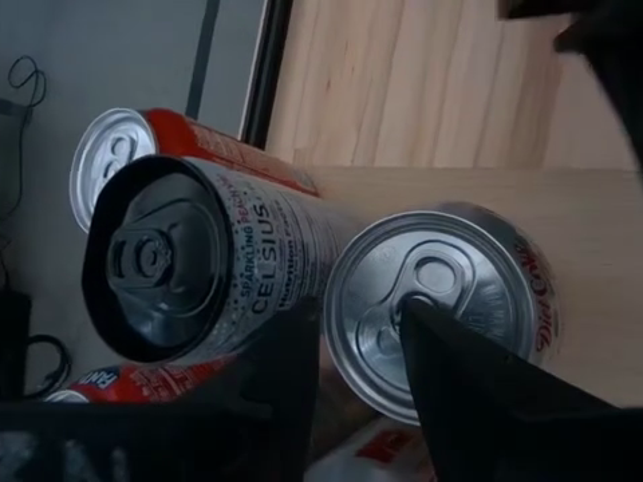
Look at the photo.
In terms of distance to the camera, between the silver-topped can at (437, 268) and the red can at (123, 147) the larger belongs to the red can.
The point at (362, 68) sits forty-two centimetres from the camera.
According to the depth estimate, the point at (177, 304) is eleven centimetres from the camera.
